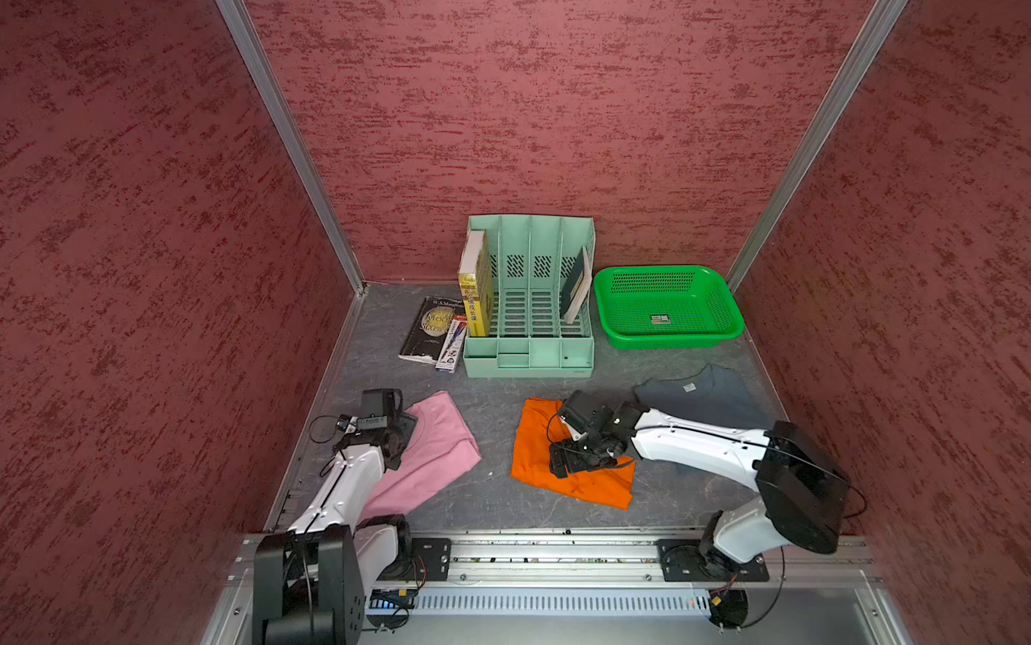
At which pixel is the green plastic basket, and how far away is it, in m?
(639, 308), 1.171 m
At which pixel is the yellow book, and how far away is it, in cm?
(477, 285), 89.7 cm
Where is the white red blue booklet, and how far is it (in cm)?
(453, 342), 104.7 cm
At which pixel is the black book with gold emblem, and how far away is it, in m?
(424, 340), 1.068 m
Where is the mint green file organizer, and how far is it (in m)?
(543, 285), 1.172 m
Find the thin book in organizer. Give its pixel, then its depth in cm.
(576, 289), 103.2 cm
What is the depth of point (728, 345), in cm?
108.3
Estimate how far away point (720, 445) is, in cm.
50.1
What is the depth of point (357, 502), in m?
0.514
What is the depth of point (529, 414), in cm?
93.5
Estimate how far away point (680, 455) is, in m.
0.544
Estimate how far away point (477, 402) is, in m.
0.968
